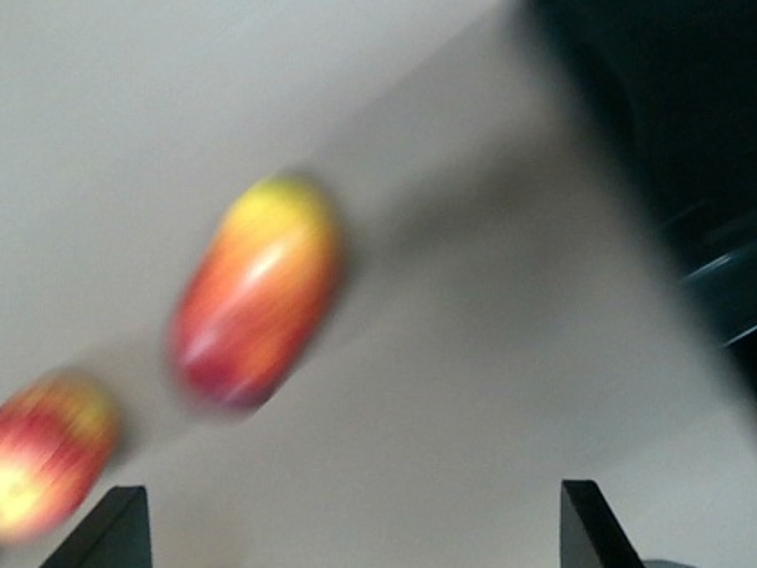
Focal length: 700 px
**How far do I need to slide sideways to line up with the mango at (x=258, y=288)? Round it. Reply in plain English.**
5 cm to the left, more or less.

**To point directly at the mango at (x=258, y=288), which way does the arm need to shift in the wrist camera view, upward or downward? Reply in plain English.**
Up from the camera's view.

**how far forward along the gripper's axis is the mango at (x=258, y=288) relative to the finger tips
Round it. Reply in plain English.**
The mango at (x=258, y=288) is 15 cm ahead.

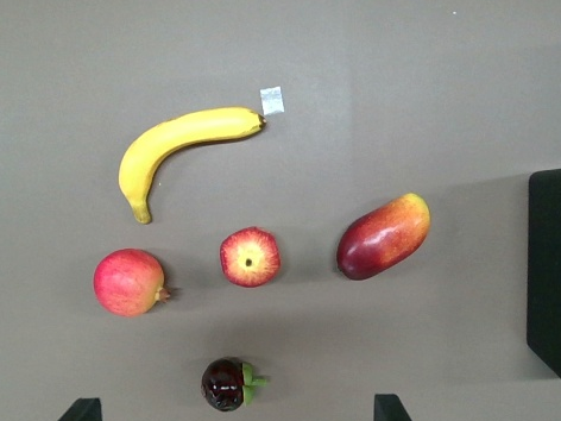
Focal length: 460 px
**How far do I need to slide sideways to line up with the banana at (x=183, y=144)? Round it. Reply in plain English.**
9 cm to the left, more or less.

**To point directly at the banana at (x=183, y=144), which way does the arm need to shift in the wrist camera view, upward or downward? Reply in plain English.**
Up from the camera's view.

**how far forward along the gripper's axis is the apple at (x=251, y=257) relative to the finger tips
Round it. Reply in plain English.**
The apple at (x=251, y=257) is 33 cm ahead.

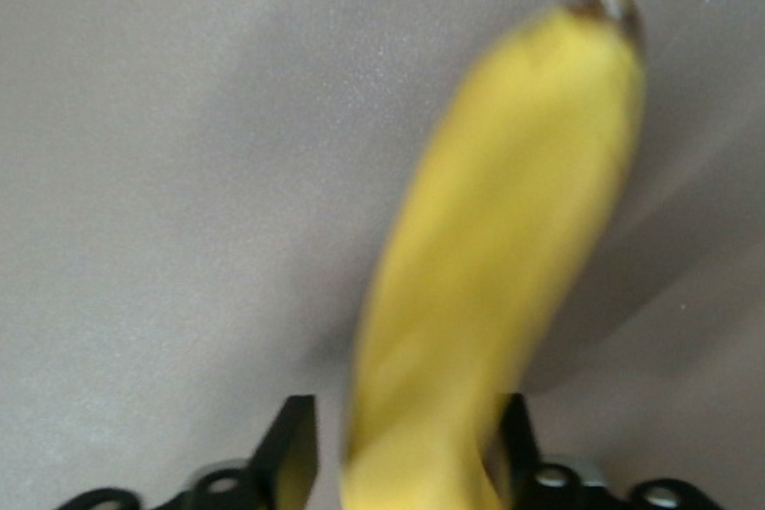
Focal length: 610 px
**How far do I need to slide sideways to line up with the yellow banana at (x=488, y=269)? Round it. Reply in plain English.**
2 cm to the right, more or less.

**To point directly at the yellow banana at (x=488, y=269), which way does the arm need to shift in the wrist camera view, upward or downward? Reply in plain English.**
Up from the camera's view.

